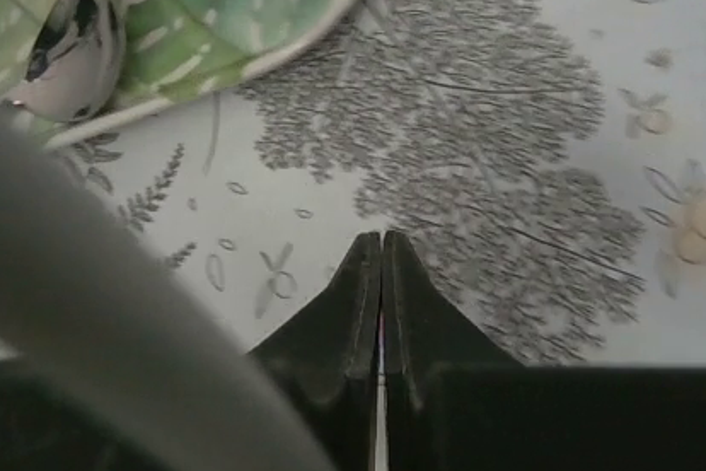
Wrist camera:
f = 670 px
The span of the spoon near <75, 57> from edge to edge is 2.5cm.
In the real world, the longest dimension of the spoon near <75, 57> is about 3.7cm.
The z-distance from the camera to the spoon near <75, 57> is 18.4cm.
